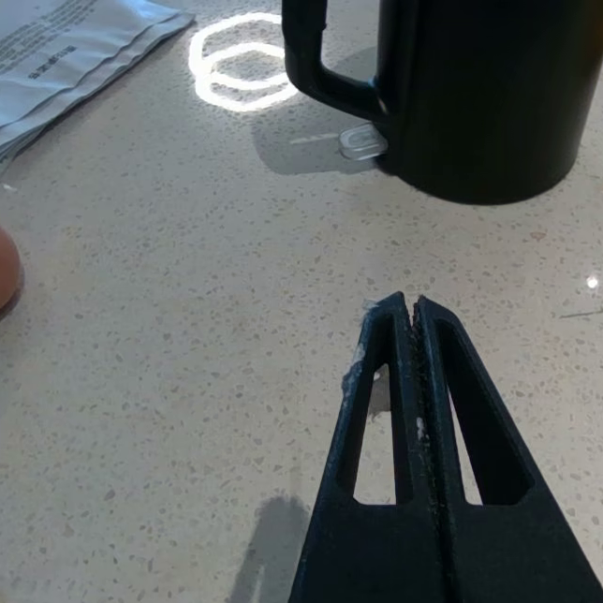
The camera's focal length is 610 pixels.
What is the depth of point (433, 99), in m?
0.338
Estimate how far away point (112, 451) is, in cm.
29.3
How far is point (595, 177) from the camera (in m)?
0.397
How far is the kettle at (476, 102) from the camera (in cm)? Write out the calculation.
Real span ≈ 15.7 cm
Endpoints: (320, 102), (590, 102)
Span in pixels = 590 - 320 = 270 px
Depth = focal length * real span / span in pixels = 610 * 15.7 / 270 = 35.5 cm
